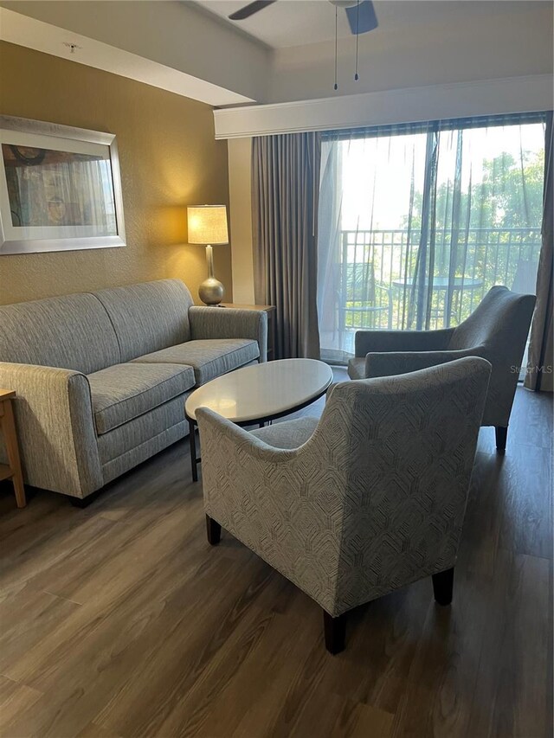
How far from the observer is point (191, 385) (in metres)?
3.24

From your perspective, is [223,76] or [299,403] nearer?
[299,403]

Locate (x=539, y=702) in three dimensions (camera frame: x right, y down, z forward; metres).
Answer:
(0.73, 0.93, 1.47)

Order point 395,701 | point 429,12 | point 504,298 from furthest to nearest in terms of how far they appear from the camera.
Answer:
point 429,12, point 504,298, point 395,701

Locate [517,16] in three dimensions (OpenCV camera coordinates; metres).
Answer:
(1.62, -2.38, 3.58)

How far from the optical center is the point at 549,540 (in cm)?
221

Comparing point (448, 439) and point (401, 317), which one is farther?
point (401, 317)

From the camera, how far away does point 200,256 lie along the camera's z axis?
184 inches

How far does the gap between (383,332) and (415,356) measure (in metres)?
0.56

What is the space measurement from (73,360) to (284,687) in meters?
2.19

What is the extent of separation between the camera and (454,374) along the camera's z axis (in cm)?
141

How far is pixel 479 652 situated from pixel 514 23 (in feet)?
12.8

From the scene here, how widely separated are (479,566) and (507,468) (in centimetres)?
94

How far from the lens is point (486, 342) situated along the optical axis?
279 cm

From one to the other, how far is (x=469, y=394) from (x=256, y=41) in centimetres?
387

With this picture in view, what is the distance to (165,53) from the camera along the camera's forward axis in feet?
10.8

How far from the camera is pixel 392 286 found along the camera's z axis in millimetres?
4453

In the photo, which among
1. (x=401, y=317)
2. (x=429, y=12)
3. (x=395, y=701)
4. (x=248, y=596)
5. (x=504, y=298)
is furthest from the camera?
(x=401, y=317)

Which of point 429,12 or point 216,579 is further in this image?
point 429,12

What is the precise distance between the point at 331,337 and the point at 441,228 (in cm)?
135

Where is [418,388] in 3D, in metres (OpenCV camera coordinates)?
(0.36, 0.05, 1.35)

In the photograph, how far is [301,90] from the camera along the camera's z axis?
4414 mm

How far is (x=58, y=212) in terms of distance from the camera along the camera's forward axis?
10.6 ft
